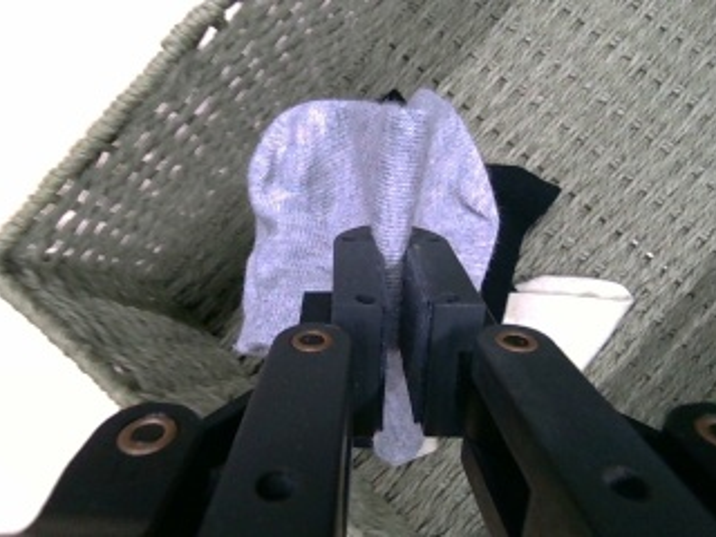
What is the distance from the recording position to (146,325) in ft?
0.66

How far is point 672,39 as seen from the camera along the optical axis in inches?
10.16

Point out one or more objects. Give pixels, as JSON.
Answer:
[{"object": "light grey sock", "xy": [372, 177]}]

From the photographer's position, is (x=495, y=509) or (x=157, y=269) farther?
(x=157, y=269)

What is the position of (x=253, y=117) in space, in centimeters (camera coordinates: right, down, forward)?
(-4.8, -7.0, 22.3)

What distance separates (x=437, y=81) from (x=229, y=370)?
7.29 inches

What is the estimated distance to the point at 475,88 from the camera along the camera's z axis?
0.857 feet

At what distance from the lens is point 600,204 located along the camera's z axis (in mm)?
253

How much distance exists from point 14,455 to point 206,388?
164 mm

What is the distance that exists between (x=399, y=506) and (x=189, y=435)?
216 mm

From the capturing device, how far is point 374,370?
88mm

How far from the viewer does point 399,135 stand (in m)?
0.11

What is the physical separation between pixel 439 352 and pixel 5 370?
0.29 meters

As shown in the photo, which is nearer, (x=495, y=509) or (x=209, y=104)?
(x=495, y=509)

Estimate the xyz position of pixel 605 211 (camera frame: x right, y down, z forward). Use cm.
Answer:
(12.9, -3.0, 25.3)

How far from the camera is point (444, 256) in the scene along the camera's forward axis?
4.06 inches

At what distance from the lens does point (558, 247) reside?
0.25 meters

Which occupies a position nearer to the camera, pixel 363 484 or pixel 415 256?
pixel 415 256
